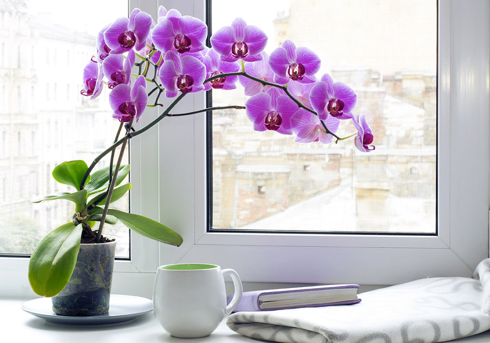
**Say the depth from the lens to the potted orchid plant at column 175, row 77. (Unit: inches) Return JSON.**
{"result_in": 37.6}

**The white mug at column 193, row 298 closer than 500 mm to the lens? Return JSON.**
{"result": false}

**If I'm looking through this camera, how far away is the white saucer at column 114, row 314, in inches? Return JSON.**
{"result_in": 40.7}

